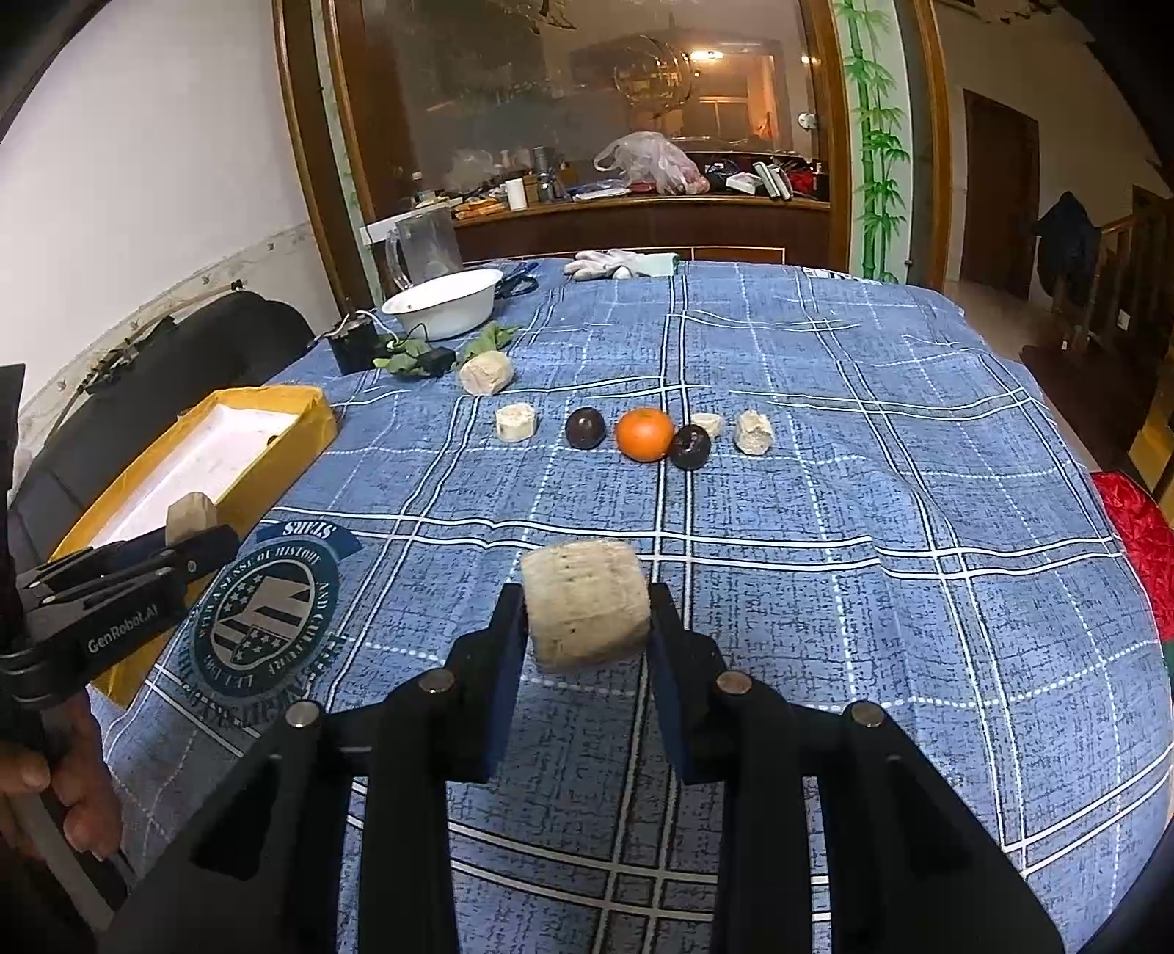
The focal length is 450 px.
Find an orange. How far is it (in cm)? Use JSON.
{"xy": [646, 432], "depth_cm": 26.3}
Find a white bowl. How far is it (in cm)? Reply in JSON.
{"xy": [450, 306], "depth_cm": 44.8}
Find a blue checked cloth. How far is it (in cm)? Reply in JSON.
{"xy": [919, 551], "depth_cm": 18.5}
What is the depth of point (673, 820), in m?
0.120
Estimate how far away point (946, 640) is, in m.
0.146
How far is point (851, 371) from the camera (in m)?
0.328
